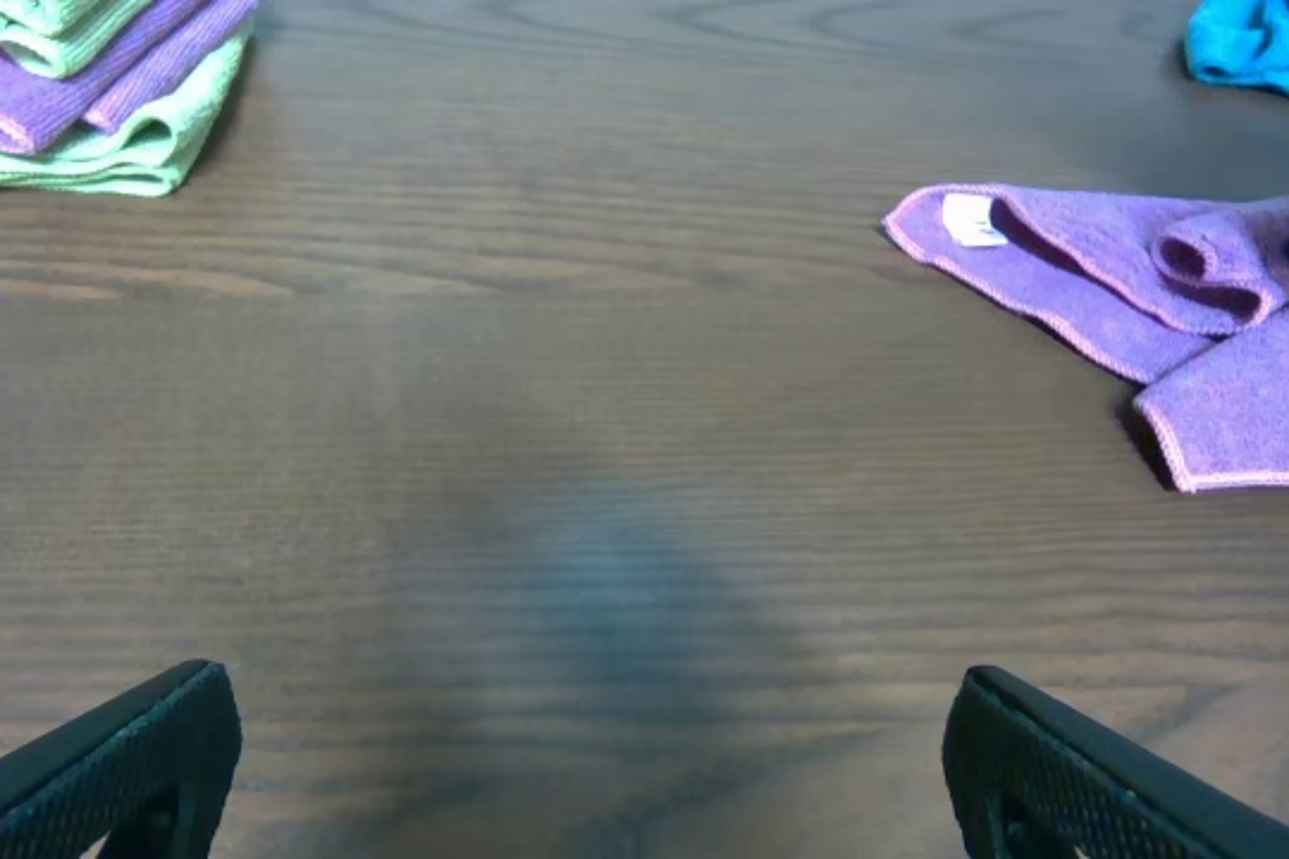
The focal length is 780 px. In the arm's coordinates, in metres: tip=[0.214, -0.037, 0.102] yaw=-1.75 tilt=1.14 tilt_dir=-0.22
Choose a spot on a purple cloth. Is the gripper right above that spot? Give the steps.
Purple cloth: at (1161, 282)
Going straight down, the gripper lands: below the picture
Gap right in the picture ≈ 0.261 m
Gap up in the picture ≈ 0.229 m
Picture right, in the arm's axes = (cos(yaw), sin(yaw)) = (cos(-1.75), sin(-1.75)) = (-0.178, -0.984)
Picture up, in the arm's axes = (-sin(yaw), cos(yaw)) = (0.984, -0.178)
Move = gap right * picture right + gap up * picture up = 0.261 * (-0.178, -0.984) + 0.229 * (0.984, -0.178) = (0.179, -0.298) m
Goal = tip + move = (0.214, -0.037) + (0.179, -0.298) = (0.393, -0.335) m
Length of the move = sqrt(0.179^2 + (-0.298)^2) = 0.348 m
Lined up (within 0.02 m)? 0.348 >= 0.02, so no
